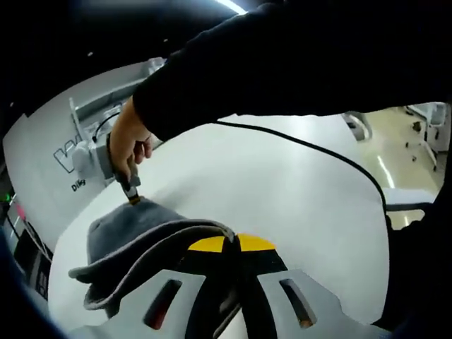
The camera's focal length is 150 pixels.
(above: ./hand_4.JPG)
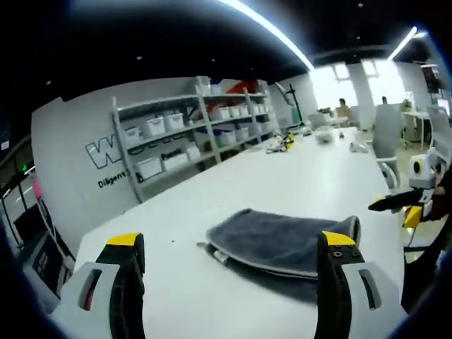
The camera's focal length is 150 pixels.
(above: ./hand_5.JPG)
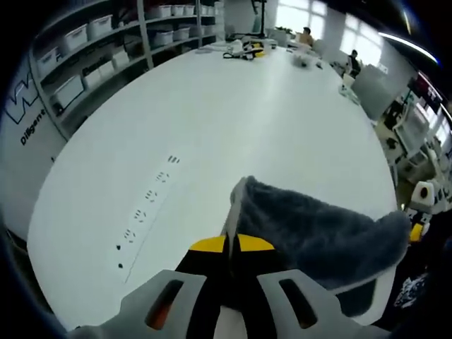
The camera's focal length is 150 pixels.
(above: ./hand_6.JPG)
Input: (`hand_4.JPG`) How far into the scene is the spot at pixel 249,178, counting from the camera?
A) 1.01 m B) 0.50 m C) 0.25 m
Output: C
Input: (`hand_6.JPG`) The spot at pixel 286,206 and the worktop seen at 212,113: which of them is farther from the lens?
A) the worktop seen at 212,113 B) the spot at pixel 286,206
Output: A
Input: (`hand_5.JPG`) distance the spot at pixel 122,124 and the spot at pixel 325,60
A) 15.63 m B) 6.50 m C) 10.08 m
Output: B
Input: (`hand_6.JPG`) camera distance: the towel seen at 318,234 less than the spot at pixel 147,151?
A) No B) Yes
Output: B
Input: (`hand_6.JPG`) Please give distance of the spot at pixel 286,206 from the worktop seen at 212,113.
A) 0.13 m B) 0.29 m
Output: B
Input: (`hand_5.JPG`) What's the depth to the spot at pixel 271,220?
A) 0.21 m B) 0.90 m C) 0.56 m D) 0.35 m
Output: D
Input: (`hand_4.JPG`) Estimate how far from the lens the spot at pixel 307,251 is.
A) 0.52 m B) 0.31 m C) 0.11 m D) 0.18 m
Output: C
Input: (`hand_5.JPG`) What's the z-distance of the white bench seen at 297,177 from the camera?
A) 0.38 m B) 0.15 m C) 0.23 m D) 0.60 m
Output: D
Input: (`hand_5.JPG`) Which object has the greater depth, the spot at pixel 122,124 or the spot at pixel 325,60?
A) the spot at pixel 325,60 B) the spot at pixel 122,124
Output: A
